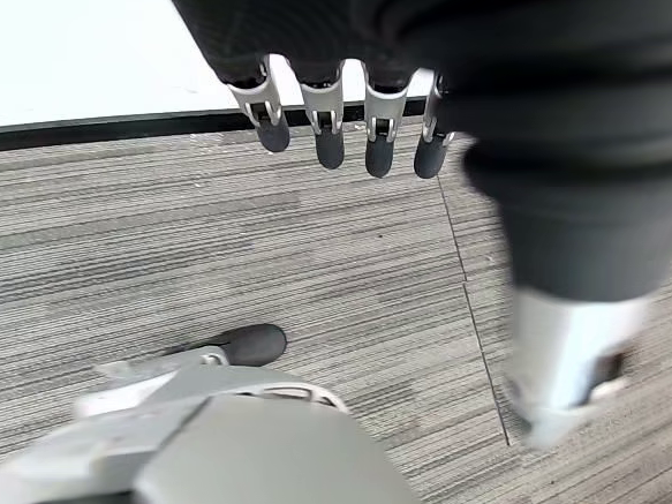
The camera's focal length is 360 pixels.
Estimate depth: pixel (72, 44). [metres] Approx. 0.473 m
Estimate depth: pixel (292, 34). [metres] Approx. 0.071 m
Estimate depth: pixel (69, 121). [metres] Approx. 0.561 m
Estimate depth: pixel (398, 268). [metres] Approx. 0.651 m
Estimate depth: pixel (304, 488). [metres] Approx. 0.085 m
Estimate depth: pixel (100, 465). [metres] Approx. 0.089 m
